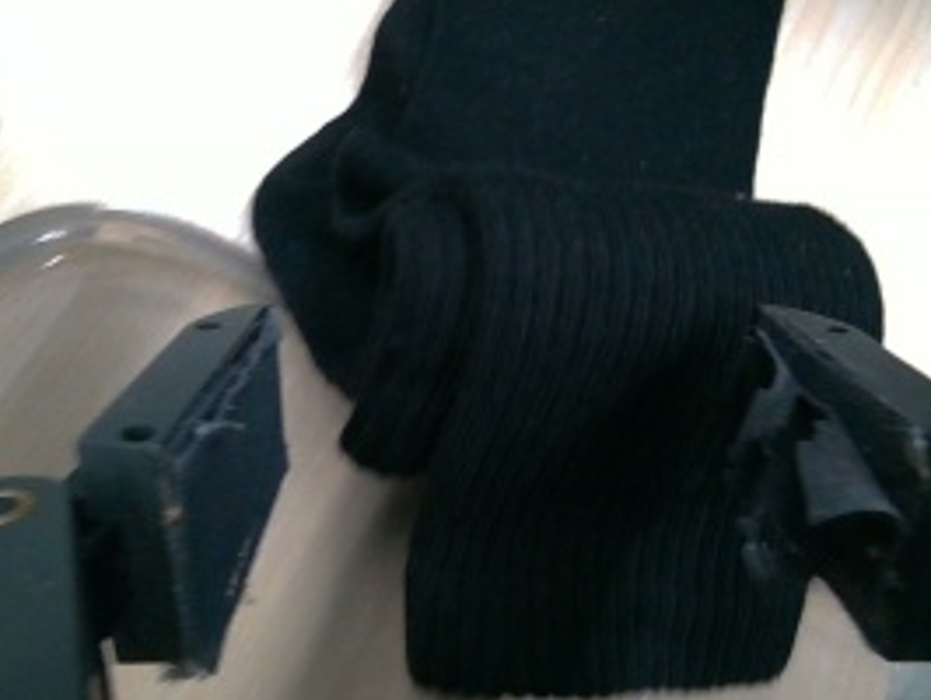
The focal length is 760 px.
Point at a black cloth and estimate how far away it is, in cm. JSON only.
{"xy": [523, 246], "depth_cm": 11.1}
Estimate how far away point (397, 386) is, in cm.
12.1
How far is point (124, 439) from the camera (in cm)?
7.2
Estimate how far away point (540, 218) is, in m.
0.115
